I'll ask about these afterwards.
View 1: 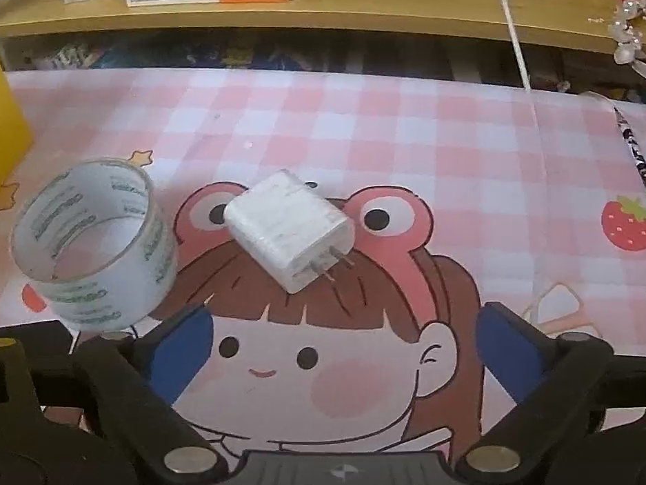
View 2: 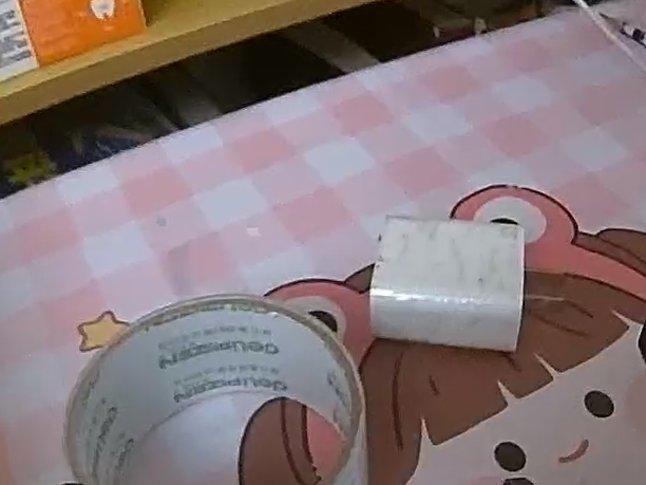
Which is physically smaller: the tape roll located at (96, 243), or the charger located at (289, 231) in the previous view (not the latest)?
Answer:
The charger
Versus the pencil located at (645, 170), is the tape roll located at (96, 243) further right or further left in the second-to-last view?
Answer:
Left
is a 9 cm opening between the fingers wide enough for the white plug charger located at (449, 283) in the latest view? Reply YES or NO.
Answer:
YES
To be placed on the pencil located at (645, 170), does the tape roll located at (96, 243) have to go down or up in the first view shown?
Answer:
Up
